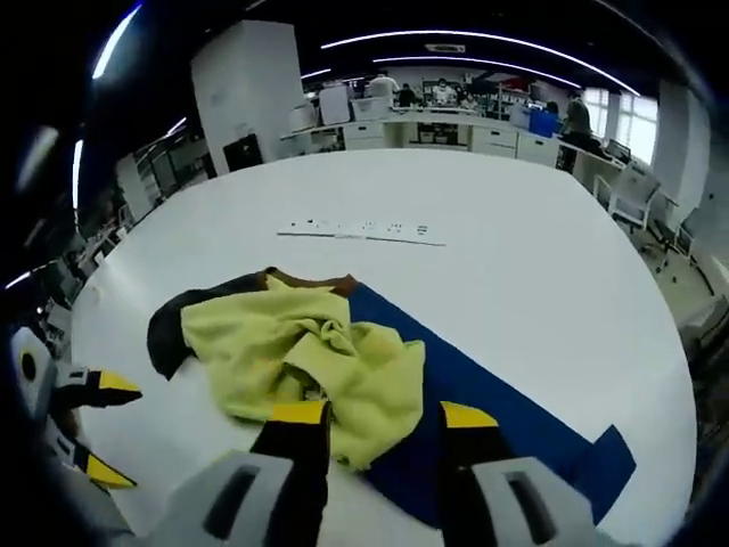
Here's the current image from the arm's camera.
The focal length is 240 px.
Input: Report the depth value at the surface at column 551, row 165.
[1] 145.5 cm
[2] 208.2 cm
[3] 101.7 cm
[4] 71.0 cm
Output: 1
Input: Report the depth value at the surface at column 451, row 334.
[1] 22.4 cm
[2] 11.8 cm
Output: 1
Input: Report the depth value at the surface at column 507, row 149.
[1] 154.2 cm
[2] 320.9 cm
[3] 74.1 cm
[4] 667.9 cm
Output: 1
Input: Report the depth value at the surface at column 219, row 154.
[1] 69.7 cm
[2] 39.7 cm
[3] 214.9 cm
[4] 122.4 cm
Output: 3
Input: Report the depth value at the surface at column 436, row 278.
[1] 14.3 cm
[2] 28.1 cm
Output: 2
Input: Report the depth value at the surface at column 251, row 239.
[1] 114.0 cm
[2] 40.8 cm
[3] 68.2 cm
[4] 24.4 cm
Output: 2
